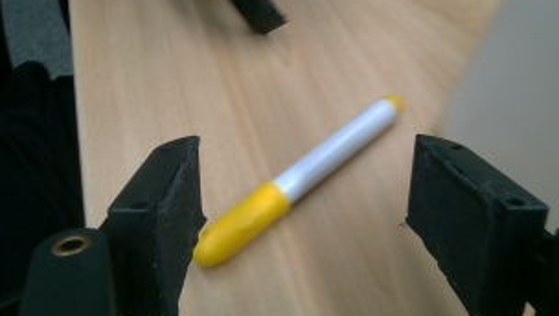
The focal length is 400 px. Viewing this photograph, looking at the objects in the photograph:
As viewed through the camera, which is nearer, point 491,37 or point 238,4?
point 491,37

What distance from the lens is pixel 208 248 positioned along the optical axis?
16.9 centimetres

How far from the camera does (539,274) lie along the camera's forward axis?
0.07 meters

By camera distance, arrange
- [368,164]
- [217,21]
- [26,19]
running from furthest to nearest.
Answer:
[26,19] → [217,21] → [368,164]

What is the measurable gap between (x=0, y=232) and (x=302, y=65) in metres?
0.19

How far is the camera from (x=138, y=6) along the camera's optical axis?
26.6cm

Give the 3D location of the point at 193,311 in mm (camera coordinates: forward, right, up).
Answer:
(167, -35, -63)

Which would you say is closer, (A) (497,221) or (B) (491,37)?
(A) (497,221)

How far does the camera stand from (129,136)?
210 millimetres

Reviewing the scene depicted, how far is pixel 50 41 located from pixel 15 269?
113.0 centimetres

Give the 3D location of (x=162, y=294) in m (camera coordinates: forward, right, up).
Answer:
(0.073, -0.021, -0.025)

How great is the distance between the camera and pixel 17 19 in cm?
116.5

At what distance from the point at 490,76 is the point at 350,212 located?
86mm

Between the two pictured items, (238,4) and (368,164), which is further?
(238,4)

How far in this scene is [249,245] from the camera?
183mm

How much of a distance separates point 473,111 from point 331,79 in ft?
0.29

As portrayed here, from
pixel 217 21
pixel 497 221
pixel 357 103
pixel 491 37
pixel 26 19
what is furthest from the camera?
pixel 26 19

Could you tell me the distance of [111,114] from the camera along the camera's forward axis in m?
0.22

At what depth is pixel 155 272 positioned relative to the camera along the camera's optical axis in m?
0.07

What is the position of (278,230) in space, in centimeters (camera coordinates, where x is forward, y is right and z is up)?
(18.8, -0.1, -3.4)

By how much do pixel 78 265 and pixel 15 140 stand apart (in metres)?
0.26

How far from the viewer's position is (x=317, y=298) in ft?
0.57

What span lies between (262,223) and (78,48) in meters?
0.16
